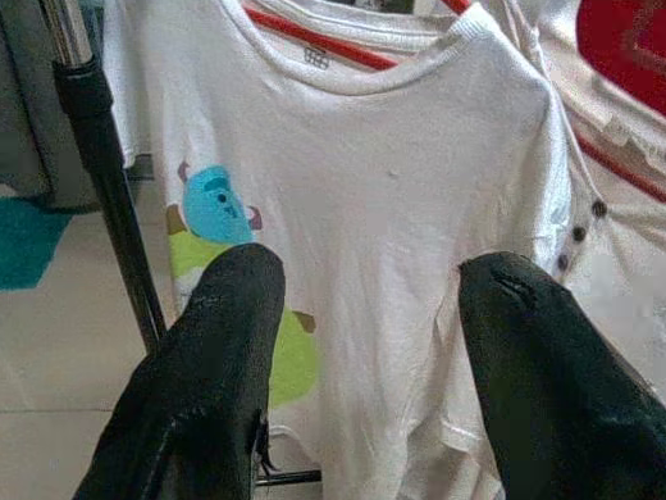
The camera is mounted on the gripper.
Question: The post located at <90, 121> is how far from the printed T-shirt located at <352, 223>? (Unit: mm) No need to be exact. Leave out the unit.
Answer: 172

Question: between the post located at <90, 121> and the printed T-shirt located at <352, 223> which is further from camera
Answer: printed T-shirt

Question: Camera-to-surface at <315, 108> range? (Unit: mm) No need to be exact. Leave out the unit.
Answer: 310

